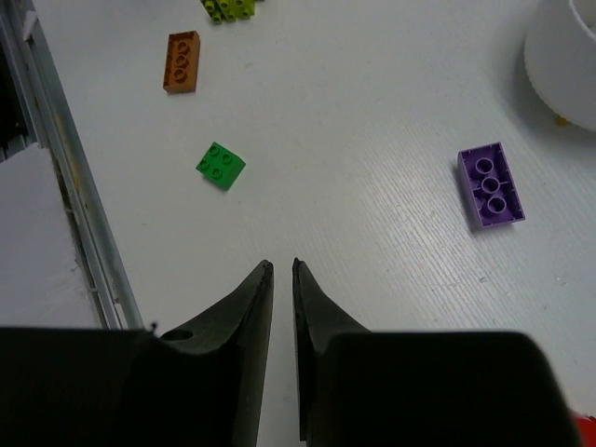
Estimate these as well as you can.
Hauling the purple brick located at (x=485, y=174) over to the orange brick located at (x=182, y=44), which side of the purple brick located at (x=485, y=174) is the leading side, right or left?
Left.
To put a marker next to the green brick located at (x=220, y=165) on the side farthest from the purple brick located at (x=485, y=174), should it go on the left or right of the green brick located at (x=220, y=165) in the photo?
Left.
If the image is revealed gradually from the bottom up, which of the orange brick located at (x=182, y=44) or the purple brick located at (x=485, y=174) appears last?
The orange brick.
